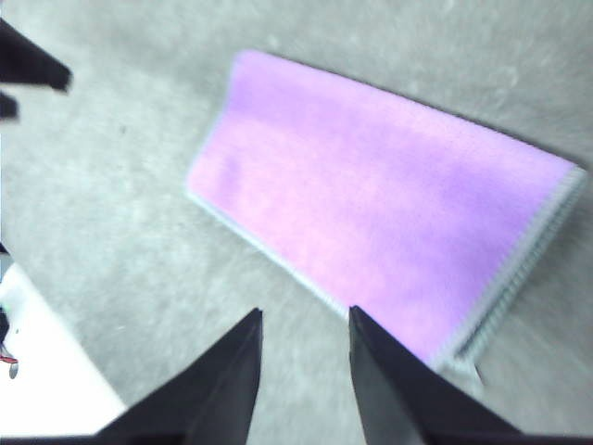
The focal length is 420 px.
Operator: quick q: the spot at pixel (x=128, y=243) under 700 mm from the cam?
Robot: yes
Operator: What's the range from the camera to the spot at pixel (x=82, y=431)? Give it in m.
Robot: 0.349 m
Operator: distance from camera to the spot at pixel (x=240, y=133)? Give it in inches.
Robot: 12.0 in
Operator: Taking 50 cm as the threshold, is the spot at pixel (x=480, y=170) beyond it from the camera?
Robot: no
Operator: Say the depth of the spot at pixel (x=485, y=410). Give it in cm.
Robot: 7.3 cm
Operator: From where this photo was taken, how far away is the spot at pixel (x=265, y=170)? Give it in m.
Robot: 0.288 m
